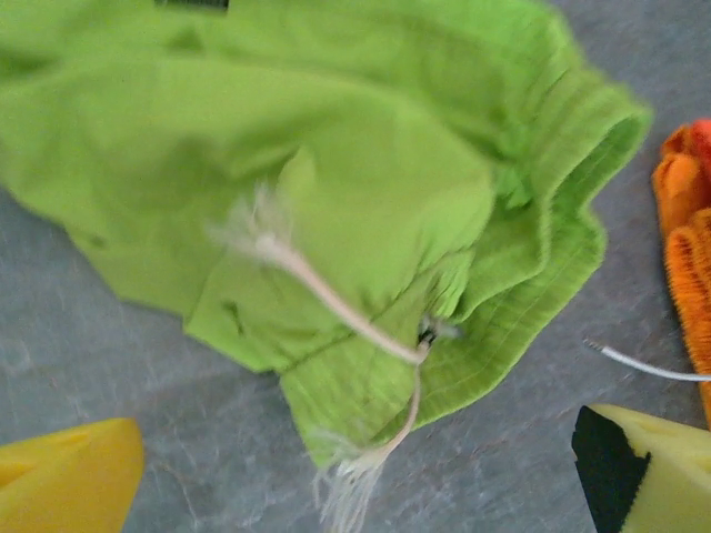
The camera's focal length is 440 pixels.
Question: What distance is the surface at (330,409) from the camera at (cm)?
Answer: 19 centimetres.

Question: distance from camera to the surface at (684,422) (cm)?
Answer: 34 centimetres.

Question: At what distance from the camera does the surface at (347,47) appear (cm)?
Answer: 26 centimetres.

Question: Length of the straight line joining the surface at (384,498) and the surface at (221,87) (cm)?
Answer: 24 centimetres.

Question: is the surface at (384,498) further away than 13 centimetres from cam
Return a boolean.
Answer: True

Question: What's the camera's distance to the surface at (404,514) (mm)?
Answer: 257 millimetres.

